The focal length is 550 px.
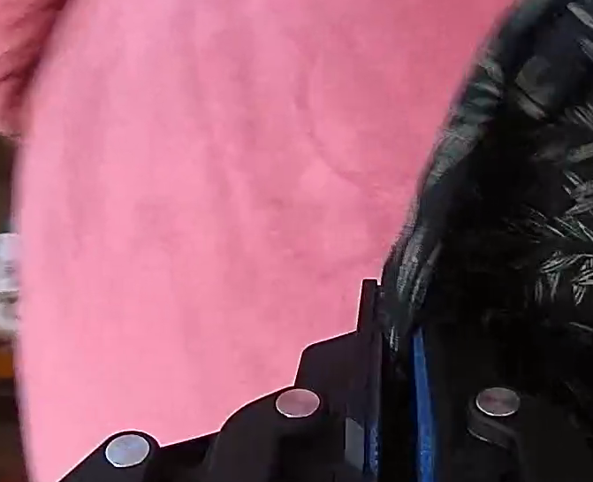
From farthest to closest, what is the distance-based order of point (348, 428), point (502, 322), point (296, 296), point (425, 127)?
point (296, 296) > point (425, 127) > point (502, 322) > point (348, 428)

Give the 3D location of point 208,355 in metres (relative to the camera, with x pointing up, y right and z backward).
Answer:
(-0.056, -0.044, -0.262)

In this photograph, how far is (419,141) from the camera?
0.184 m

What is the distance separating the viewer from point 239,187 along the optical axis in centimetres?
26.4

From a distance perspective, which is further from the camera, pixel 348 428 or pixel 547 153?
pixel 547 153

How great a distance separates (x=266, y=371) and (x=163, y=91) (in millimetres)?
220

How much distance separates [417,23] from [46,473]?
535mm

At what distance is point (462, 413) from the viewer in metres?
0.076

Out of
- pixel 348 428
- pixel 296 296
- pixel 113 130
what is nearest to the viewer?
pixel 348 428

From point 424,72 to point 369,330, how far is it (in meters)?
0.119

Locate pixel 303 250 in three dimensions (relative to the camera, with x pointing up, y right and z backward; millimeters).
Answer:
(-4, 3, -220)

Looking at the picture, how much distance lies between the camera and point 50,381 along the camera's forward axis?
478 mm

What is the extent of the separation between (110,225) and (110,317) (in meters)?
0.068

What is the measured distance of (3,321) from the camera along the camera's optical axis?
1357mm

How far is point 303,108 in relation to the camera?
236mm

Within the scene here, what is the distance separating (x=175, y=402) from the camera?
11.08 inches

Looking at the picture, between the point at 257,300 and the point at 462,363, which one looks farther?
the point at 257,300

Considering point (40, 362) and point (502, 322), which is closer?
point (502, 322)

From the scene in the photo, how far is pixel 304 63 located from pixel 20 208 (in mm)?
607

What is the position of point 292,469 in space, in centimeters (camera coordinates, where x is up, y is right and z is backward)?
(-3.2, -0.2, -7.2)

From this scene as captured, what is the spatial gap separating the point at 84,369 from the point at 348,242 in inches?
11.48

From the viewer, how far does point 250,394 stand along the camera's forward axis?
0.232 m

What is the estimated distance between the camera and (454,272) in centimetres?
10.8
